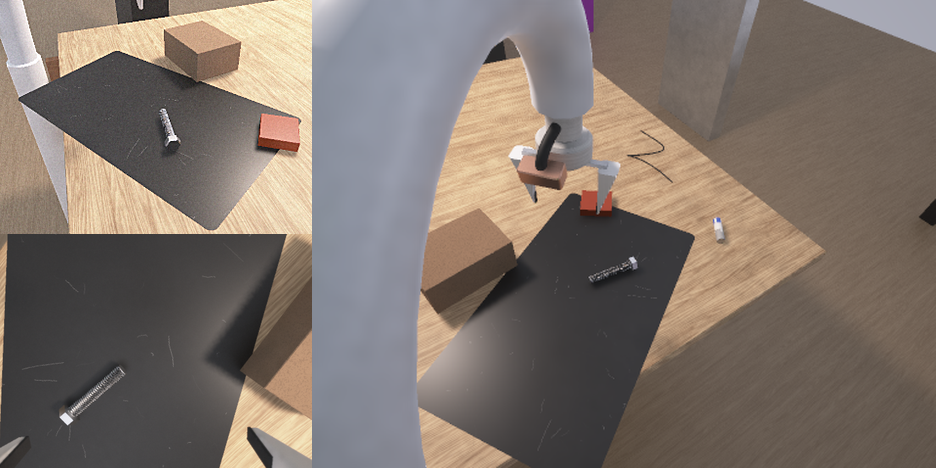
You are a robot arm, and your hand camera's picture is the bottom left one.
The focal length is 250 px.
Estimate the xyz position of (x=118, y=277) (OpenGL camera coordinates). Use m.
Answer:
(-0.045, 0.087, -0.305)

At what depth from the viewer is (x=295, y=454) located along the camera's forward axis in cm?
7.8

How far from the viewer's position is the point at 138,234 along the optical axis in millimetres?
297

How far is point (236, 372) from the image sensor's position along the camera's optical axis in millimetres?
328

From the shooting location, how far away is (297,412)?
339mm

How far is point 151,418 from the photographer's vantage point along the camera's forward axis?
337 mm

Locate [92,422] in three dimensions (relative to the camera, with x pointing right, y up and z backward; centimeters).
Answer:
(-8.7, -9.8, -33.6)

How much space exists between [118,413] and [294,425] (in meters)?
0.245

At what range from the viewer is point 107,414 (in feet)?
1.097

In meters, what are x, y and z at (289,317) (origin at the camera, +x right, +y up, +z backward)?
(0.155, 0.039, -0.298)

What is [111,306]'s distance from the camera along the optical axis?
0.310 m

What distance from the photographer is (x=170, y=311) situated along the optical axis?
0.313m

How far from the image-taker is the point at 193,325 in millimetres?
316
